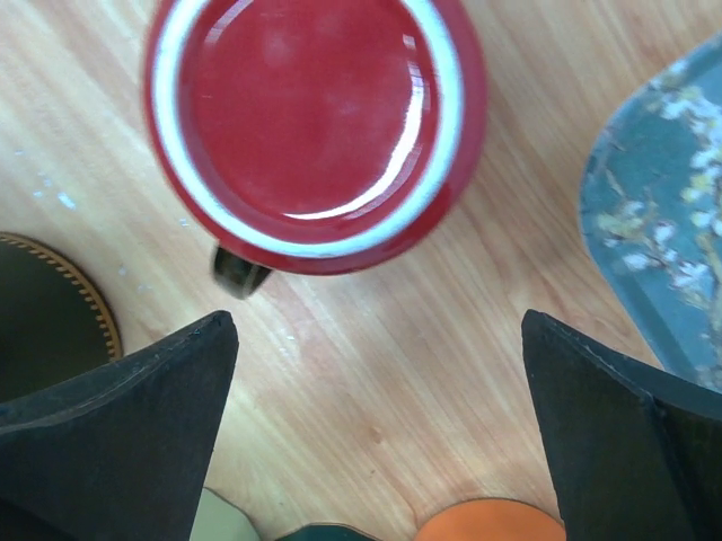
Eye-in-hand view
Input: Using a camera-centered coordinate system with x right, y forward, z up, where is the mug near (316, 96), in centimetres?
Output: (-1.4, 10.9, 3.9)
